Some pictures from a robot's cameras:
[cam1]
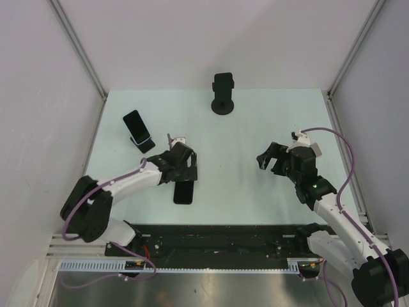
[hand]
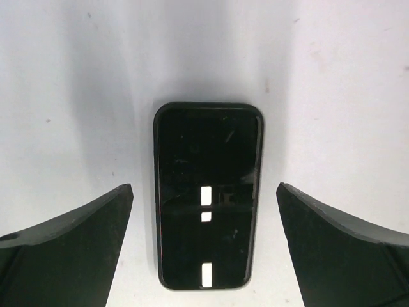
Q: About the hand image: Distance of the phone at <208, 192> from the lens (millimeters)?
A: 183 millimeters
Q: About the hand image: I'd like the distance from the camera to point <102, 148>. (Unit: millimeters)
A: 178 millimeters
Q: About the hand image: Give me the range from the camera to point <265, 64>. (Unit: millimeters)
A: 172 millimeters
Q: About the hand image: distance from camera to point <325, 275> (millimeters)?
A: 90 millimeters
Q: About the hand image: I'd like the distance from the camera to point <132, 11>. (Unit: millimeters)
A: 157 millimeters
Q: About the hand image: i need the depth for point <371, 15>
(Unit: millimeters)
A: 169 millimeters
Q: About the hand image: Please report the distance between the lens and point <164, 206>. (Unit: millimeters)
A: 183 millimeters
